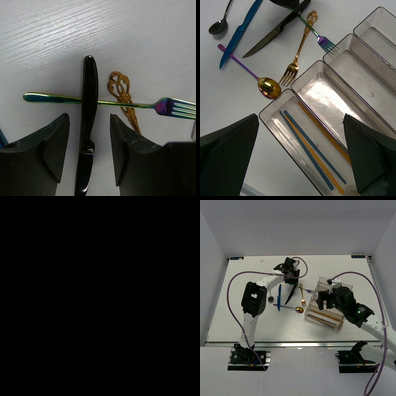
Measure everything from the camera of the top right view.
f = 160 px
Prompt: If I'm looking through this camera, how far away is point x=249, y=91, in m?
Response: Approx. 0.373 metres

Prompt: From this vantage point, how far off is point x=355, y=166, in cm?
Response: Approx. 11.3 centimetres

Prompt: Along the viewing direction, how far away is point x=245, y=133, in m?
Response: Approx. 0.121 metres

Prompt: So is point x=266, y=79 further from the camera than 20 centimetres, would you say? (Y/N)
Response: Y

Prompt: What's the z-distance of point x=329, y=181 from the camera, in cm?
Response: Approx. 30.7 centimetres

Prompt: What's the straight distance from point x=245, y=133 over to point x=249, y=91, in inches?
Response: Approx. 10.4 inches

